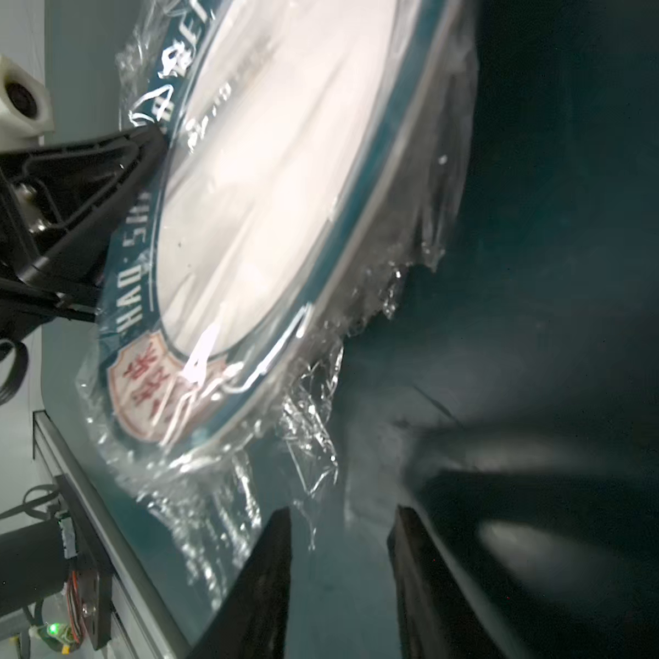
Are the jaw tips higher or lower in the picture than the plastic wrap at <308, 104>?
Lower.
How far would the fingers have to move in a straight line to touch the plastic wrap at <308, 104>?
10.9 centimetres.
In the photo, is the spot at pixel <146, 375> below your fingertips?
No.
